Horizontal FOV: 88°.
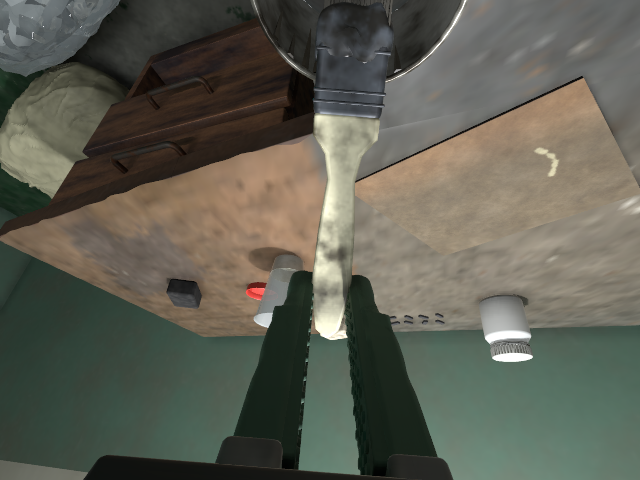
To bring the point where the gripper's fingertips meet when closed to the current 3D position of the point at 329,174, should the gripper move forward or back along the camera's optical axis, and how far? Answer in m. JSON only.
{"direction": "back", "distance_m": 0.031}

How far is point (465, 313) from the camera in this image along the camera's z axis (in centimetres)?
67.7

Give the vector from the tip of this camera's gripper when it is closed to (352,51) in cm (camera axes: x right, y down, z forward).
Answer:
(0.7, -9.3, -4.6)

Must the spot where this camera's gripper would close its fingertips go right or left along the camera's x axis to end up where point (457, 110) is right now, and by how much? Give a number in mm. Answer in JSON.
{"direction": "right", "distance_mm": 111}

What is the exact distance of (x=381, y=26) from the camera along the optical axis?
119 mm

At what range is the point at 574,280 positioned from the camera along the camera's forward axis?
523mm

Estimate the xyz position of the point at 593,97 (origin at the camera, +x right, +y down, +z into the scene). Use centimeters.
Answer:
(21.3, -11.1, 25.8)

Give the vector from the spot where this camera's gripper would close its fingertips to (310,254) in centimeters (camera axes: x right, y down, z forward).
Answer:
(-2.0, -0.2, 34.5)

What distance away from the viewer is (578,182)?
337mm

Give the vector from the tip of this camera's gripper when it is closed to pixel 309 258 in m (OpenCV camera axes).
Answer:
(-0.021, 0.005, 0.356)

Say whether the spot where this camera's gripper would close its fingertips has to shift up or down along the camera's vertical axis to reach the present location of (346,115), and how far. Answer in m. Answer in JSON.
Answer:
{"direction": "up", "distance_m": 0.073}

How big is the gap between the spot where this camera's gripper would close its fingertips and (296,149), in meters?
0.203

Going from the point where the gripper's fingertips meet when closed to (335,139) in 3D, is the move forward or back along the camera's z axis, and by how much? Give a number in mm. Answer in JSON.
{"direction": "back", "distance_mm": 36}

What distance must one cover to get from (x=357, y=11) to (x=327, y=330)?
0.427ft

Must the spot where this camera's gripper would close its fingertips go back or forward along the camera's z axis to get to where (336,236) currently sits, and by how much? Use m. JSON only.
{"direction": "back", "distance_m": 0.024}

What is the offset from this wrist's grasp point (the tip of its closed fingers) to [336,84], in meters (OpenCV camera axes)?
(0.001, -0.083, -0.042)

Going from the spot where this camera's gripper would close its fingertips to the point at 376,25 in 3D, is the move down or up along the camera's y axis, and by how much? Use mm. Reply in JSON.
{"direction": "up", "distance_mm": 101}

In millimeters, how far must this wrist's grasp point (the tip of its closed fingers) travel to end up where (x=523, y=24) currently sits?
220
